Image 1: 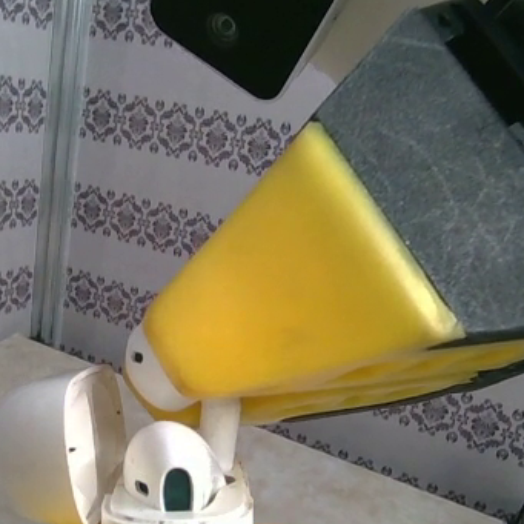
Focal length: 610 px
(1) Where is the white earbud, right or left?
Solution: left
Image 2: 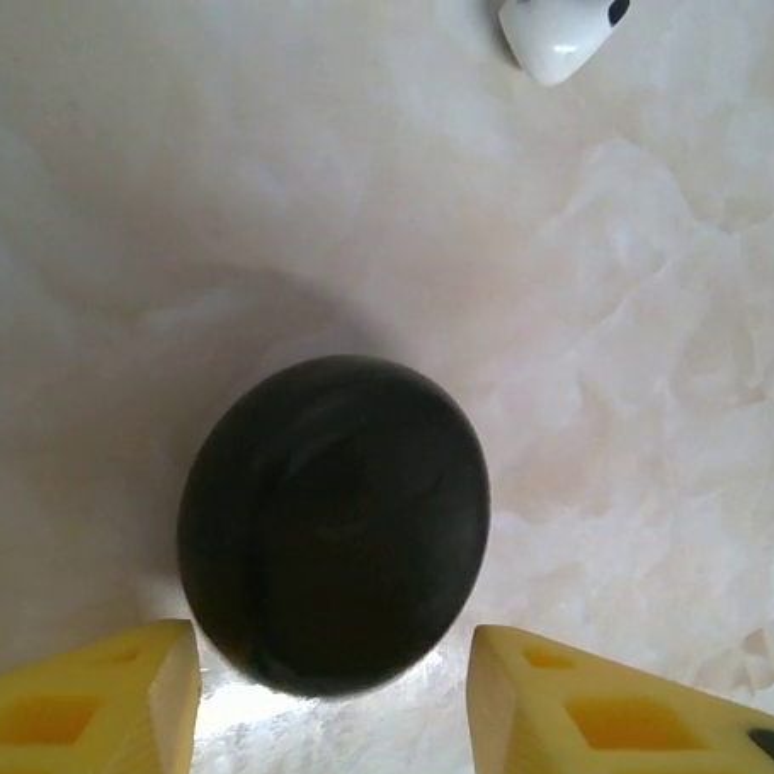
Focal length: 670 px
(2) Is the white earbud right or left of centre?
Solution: right
